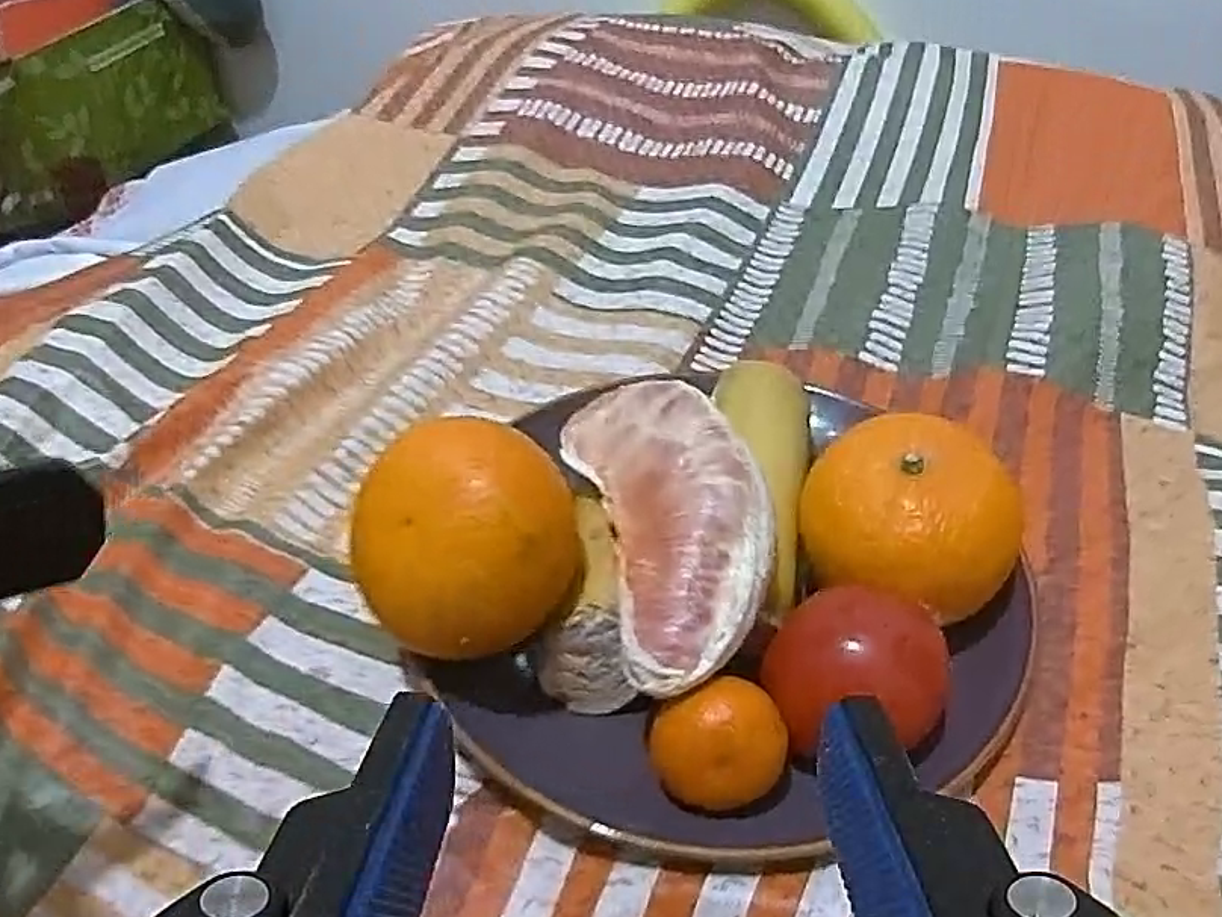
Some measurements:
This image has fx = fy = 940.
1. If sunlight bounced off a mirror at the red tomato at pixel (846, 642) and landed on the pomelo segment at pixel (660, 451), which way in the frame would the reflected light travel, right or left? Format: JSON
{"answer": "left"}
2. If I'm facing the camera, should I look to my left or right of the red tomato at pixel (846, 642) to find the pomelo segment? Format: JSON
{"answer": "right"}
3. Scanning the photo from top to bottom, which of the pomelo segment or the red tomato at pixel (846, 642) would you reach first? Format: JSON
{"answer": "the pomelo segment"}
